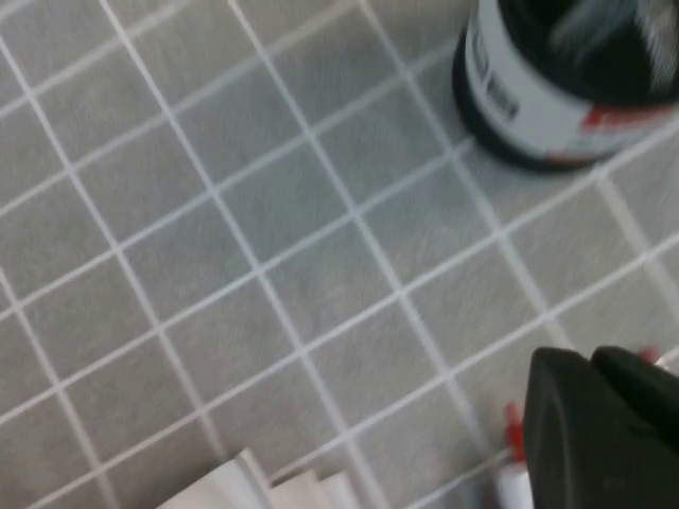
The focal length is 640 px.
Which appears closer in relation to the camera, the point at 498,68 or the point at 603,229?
the point at 498,68

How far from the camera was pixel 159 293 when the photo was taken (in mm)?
280

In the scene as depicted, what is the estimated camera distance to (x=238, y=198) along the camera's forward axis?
282 mm

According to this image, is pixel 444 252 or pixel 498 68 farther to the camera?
pixel 444 252

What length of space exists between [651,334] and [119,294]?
227mm

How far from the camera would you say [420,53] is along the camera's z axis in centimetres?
28.0

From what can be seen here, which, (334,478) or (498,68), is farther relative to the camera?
(334,478)

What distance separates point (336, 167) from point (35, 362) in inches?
6.08

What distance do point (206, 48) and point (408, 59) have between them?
0.089 meters

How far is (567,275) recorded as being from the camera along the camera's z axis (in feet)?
0.899

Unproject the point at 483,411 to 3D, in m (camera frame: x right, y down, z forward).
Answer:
(0.063, 0.062, 0.270)

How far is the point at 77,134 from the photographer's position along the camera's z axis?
0.946ft

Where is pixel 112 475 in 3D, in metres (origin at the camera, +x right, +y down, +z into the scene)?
(-0.092, 0.089, 0.271)

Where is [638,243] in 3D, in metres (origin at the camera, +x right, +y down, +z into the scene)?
(0.129, -0.008, 0.273)

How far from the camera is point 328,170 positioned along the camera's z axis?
28.0 cm

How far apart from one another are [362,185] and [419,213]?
2.8cm

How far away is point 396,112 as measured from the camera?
280 mm

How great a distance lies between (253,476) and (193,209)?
4.55 inches

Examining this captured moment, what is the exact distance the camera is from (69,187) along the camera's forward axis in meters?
0.286

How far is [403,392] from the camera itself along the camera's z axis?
0.891ft

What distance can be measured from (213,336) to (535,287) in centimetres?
13.9
